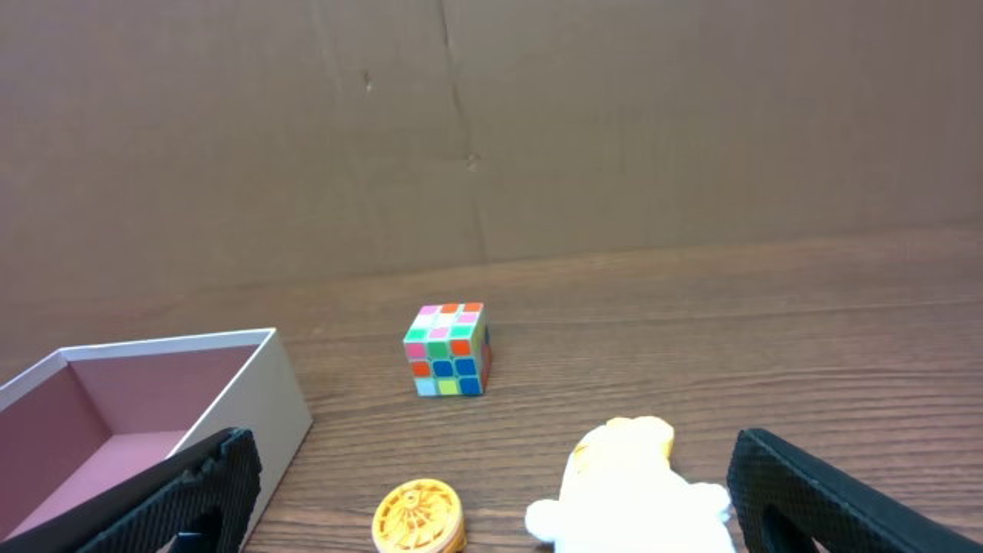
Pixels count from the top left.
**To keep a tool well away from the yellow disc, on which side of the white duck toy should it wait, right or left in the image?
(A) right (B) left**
A

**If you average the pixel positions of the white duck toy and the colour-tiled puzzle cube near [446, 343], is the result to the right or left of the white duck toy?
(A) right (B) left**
B

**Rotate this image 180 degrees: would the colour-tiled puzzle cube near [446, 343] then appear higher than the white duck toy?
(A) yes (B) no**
B

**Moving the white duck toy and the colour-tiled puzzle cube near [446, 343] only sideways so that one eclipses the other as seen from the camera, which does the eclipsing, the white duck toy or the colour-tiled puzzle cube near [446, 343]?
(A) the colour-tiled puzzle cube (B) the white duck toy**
B

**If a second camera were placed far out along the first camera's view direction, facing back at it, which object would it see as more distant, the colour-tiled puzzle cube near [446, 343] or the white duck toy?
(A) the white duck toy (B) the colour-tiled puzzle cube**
A

